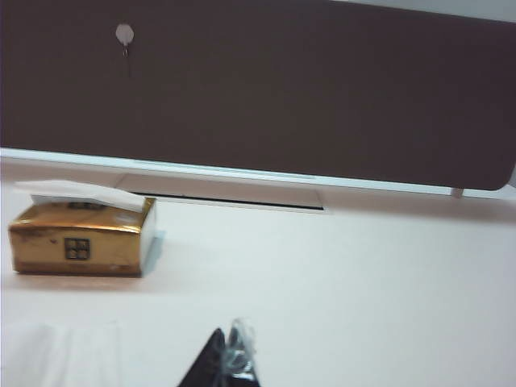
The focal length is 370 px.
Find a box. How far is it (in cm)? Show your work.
Position in the image: (81, 242)
Endpoints: (82, 202), (82, 273)
Size in pixels = 273 - 202 = 71 px
Real size: about 7.9 cm
Depth = focal length * real size / size in pixels = 370 * 7.9 / 71 = 41.2 cm
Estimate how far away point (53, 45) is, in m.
0.65
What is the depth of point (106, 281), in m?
0.41
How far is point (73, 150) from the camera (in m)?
0.73
